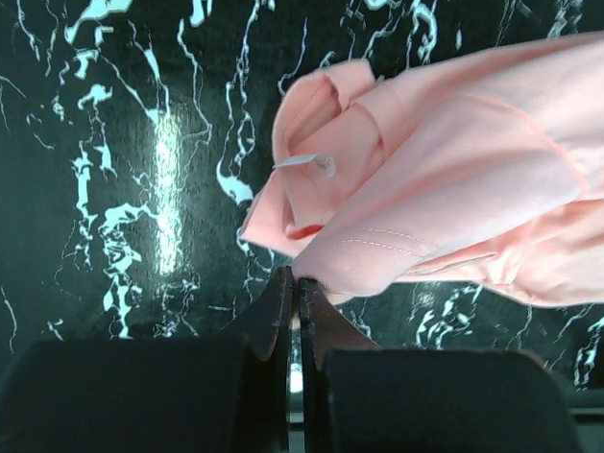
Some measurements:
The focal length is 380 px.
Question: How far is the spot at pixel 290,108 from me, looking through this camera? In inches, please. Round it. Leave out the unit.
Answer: 9

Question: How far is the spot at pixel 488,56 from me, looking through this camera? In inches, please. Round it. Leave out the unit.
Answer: 9

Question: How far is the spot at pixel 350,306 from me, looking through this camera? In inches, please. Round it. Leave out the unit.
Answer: 12

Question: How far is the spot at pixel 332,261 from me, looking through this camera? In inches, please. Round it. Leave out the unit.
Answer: 6

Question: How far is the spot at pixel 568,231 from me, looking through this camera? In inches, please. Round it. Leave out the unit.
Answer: 11

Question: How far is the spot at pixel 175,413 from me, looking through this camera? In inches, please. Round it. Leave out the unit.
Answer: 1

